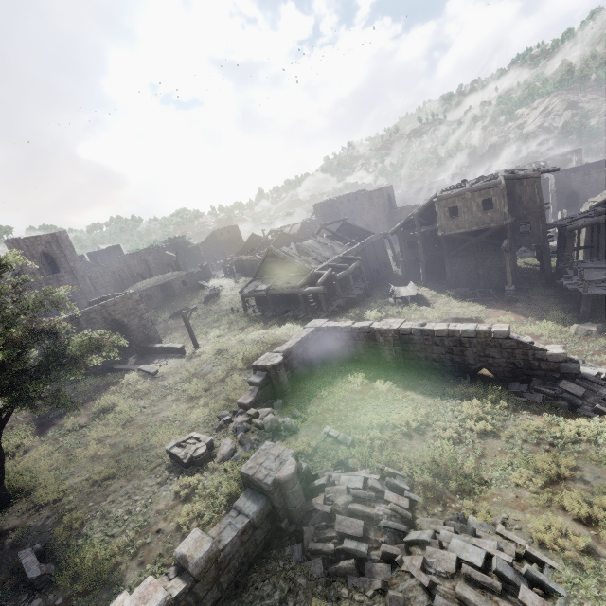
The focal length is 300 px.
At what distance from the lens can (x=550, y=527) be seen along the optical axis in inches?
283

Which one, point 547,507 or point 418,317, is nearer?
point 547,507

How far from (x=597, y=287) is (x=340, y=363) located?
52.4ft

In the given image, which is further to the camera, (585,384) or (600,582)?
(585,384)

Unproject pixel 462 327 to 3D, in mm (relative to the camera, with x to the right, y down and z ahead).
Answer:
(7384, 1117, 14023)

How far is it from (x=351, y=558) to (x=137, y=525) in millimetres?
6863

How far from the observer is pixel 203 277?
185ft

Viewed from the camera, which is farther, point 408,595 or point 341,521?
point 341,521

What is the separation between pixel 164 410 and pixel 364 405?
426 inches

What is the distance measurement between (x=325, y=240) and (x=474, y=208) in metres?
15.5

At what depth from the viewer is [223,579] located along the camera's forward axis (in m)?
7.27

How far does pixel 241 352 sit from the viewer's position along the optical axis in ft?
67.9

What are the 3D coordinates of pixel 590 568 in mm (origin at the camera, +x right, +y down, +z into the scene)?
(5835, 5393, 6152)

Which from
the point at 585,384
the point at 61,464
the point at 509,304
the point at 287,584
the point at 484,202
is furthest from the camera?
the point at 484,202

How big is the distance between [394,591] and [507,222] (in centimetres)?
2378

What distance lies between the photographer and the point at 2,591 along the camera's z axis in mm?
8391

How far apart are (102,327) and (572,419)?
27.8m

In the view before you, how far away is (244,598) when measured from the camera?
7266 millimetres

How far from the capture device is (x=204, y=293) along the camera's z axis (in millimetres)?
42312

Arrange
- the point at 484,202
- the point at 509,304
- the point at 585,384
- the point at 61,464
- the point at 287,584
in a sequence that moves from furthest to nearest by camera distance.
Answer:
1. the point at 484,202
2. the point at 509,304
3. the point at 61,464
4. the point at 585,384
5. the point at 287,584

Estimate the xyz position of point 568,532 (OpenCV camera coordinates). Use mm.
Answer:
(5948, 5142, 6785)

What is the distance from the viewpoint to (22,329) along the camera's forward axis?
10.3 metres

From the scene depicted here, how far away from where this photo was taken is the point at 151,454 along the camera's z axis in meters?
13.1
